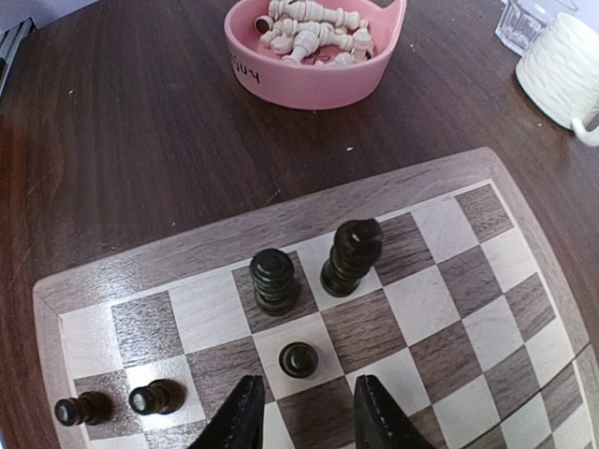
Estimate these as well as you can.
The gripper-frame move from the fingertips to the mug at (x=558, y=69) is 228mm to the right, 133mm up and 177mm forward.
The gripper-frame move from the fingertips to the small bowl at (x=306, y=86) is 1mm to the left, 90mm up and 144mm forward.
